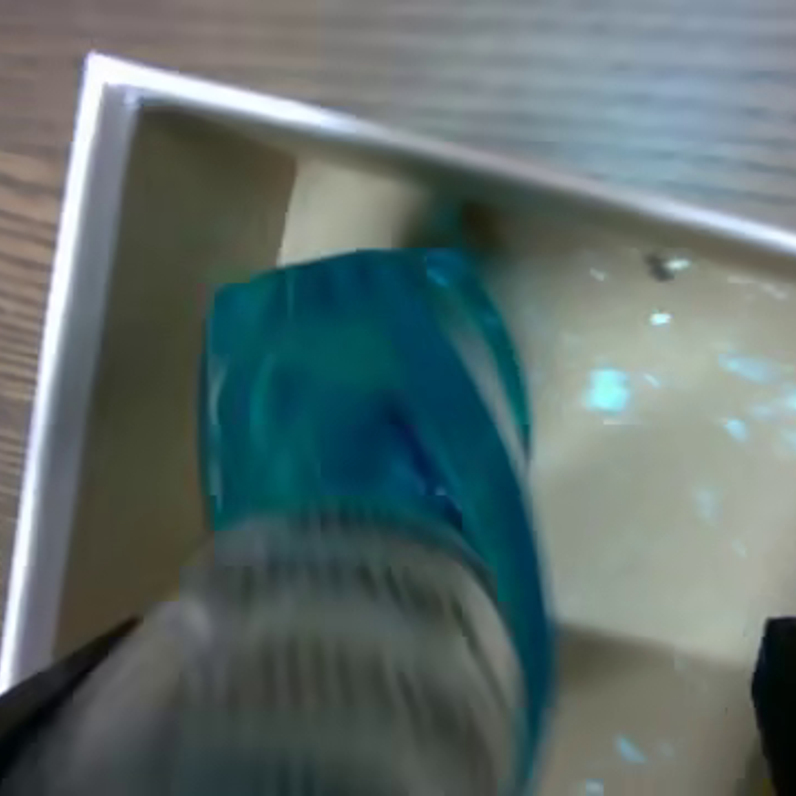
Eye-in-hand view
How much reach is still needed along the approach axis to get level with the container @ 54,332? 34 mm.
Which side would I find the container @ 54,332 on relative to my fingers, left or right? Left.
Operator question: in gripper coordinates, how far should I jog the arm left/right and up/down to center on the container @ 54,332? Left 63 mm, up 34 mm.
